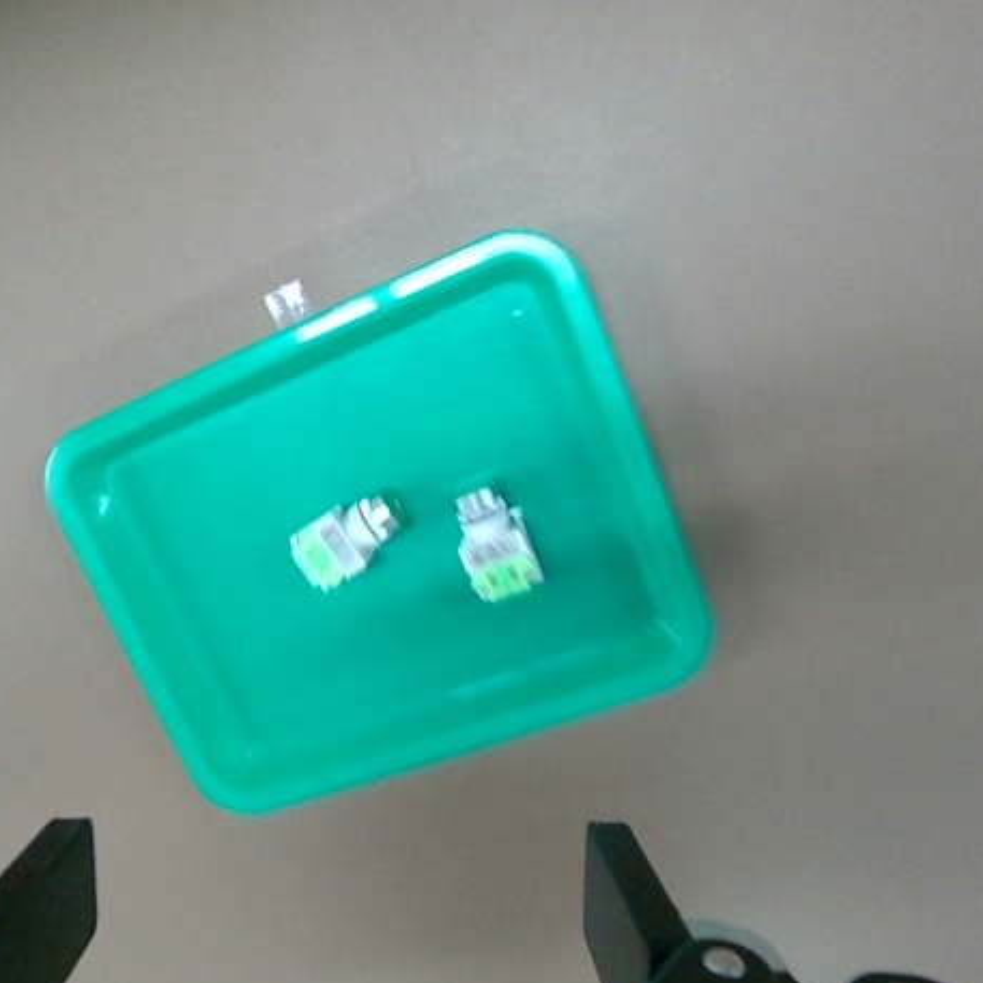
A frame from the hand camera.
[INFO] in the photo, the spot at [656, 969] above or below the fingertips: Below.
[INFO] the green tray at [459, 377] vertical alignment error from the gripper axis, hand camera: Up: 4.7 in.
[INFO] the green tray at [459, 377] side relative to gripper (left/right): Right.
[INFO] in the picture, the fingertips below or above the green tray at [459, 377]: Below.
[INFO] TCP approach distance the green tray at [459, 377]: 12.5 in.
